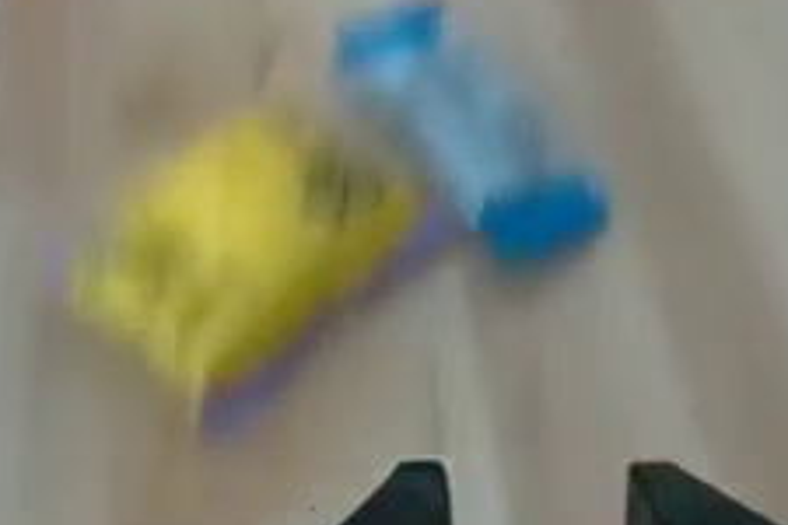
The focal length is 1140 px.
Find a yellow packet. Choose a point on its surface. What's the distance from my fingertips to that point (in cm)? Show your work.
Where the fingertips would meet: pixel (542, 509), depth ≈ 11.0 cm
Yellow packet: pixel (260, 225), depth ≈ 26.7 cm
Ahead = object depth - fingertip depth = 26.7 - 11.0 = 15.7 cm
Right of the fingertips ≈ -5.2 cm
Down from the fingertips ≈ -3.9 cm
Distance = sqrt(ahead^2 + right^2 + down^2) = sqrt(15.7^2 + (-5.2)^2 + (-3.9)^2) = 17.0 cm
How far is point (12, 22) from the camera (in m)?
0.367
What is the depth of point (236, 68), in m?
0.336
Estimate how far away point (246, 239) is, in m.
0.266
